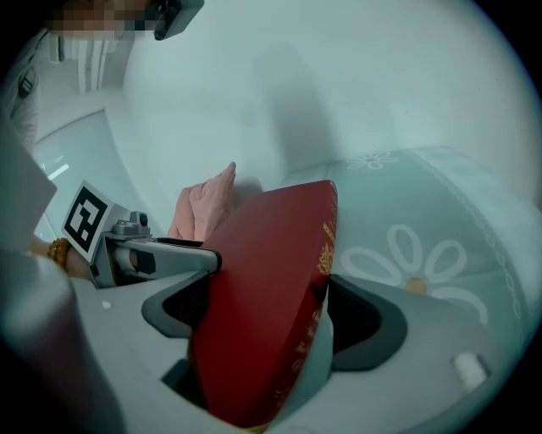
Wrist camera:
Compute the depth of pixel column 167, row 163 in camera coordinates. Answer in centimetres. around 91.5 cm
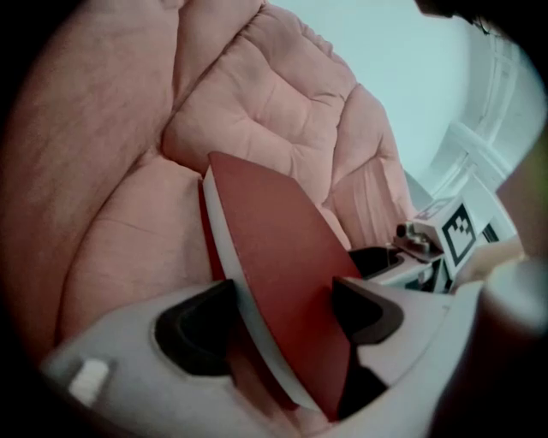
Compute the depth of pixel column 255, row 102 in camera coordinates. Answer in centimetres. around 19.3 cm
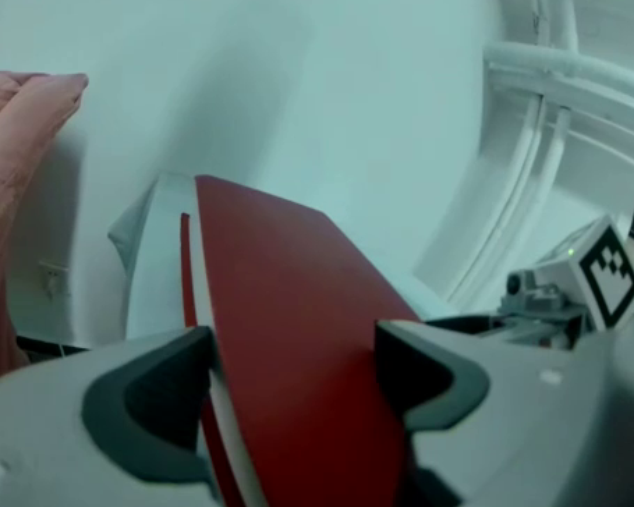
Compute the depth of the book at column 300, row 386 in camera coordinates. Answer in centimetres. around 8.4 cm
